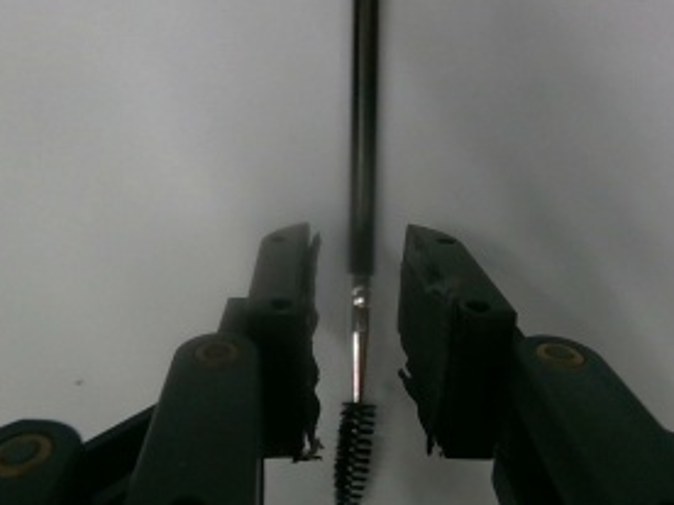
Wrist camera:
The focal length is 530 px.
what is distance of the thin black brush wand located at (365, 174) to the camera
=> 11.6 cm
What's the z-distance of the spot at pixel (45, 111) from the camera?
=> 11.5 cm
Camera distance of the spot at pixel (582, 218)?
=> 12.0 cm
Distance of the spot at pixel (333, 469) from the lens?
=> 12.7 cm
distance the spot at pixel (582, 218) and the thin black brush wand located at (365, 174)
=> 4.9 cm
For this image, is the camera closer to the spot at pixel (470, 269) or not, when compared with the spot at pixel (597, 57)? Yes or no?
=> Yes
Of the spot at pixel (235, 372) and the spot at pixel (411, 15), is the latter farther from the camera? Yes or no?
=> Yes
